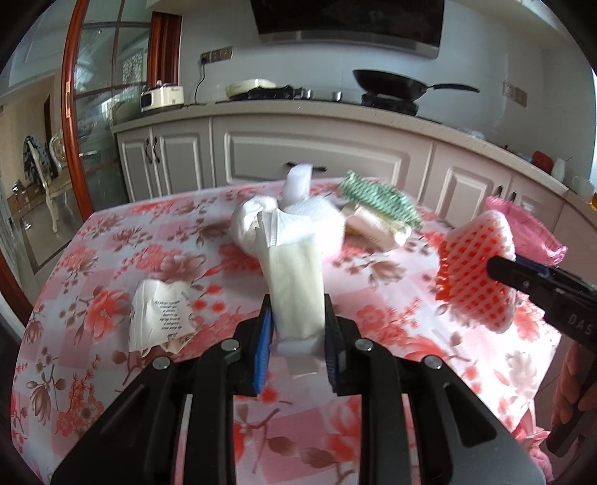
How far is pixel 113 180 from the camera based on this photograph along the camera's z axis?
114.7cm

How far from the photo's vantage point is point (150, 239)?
0.33m

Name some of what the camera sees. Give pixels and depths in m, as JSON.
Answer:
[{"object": "crumpled printed paper", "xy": [160, 317], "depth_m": 0.164}, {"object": "white plastic wrapper", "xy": [294, 287], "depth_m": 0.114}, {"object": "beige pack", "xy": [377, 227], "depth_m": 0.297}]

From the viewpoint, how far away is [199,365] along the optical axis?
0.211 ft

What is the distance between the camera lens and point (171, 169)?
894 mm

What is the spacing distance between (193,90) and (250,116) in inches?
39.28

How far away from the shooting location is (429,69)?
739 millimetres

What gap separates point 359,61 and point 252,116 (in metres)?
0.71

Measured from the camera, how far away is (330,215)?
0.27 meters

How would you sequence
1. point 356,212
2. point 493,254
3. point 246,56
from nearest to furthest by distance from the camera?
1. point 493,254
2. point 356,212
3. point 246,56

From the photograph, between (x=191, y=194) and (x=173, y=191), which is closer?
(x=191, y=194)

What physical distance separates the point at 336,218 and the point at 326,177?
462mm

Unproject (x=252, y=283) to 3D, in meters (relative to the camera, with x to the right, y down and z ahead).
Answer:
(-0.052, 0.044, 0.262)

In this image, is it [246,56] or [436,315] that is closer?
[436,315]

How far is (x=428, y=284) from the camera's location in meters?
0.27

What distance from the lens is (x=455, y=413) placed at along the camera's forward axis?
0.04 m

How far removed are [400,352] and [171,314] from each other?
21.4 centimetres

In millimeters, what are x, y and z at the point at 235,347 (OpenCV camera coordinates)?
(-22, 37, 76)
